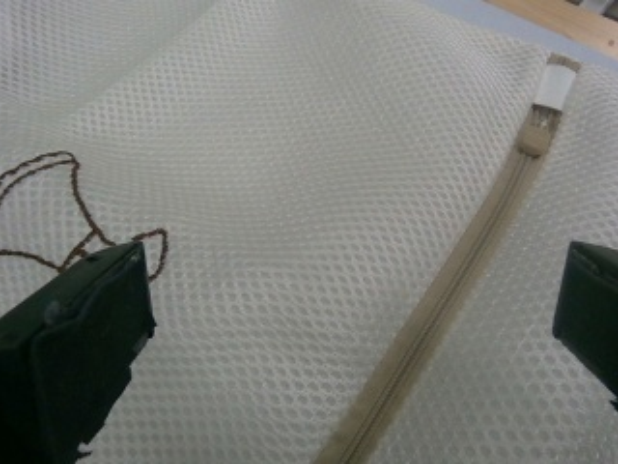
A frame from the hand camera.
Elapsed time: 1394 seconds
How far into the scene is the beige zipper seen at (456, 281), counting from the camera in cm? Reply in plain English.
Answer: Maybe 15 centimeters.
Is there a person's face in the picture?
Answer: No, there isn't.
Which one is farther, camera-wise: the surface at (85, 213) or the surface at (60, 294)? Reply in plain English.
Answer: The surface at (85, 213) is the farther one.
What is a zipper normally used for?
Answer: It is used to open and close an opening in fabric, such as on a bag or garment.
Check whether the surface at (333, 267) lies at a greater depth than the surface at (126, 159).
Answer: No.
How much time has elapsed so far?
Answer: 1394 seconds have elapsed.
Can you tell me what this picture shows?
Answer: It shows a close-up of pale mesh fabric with a beige zipper and a dark brown stitched outline, with dark gripper fingers at the left and right edges.
